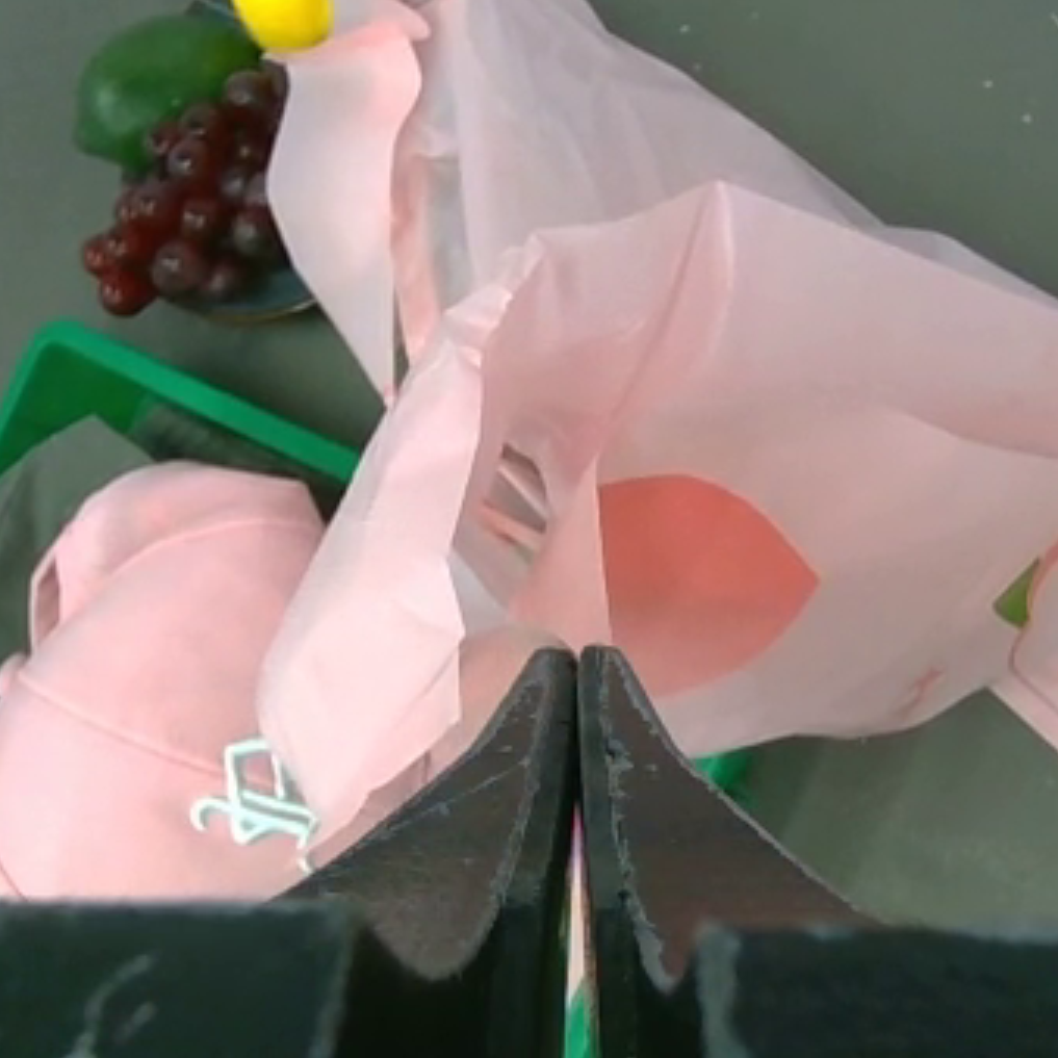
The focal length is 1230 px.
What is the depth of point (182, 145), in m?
0.50
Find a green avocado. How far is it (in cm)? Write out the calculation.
Pixel: (176, 60)
Edge pixels: (78, 147), (216, 20)
Size in the image = √((216 - 78)² + (147 - 20)²) = 188 px
Real size ≈ 8.5 cm
Depth = focal length × real size / size in the image = 1230 × 8.5 / 188 = 55.6 cm
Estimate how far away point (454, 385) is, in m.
0.20
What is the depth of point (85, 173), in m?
0.65
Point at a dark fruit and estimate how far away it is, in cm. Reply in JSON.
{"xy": [126, 291], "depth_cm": 51.7}
